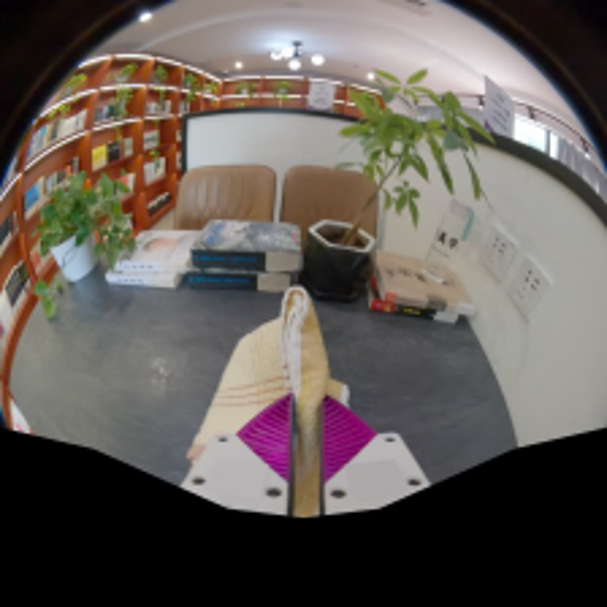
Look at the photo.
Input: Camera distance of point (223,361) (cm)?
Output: roughly 32.8 centimeters
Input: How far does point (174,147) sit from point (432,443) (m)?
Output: roughly 3.570 meters
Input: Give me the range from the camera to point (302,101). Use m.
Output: roughly 3.143 meters
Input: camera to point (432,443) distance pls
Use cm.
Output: roughly 25.4 centimeters
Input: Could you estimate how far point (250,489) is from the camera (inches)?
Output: roughly 2.5 inches
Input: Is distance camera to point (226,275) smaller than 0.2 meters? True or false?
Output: false
